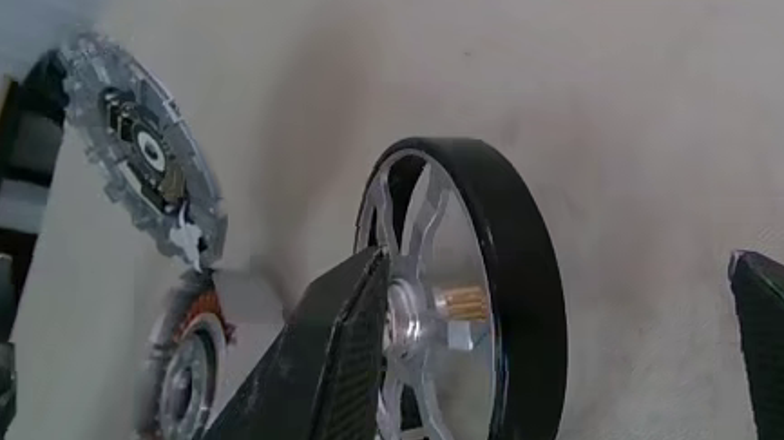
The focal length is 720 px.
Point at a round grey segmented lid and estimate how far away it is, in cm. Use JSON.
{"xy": [145, 151], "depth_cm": 25.2}
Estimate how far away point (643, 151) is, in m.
0.146
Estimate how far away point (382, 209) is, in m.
0.176
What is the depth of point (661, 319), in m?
0.135
